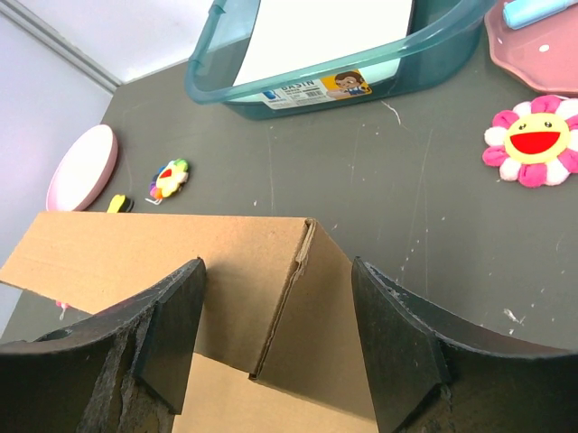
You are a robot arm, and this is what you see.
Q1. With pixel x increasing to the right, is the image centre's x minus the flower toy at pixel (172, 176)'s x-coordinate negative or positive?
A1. Positive.

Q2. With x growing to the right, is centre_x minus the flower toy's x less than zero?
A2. No.

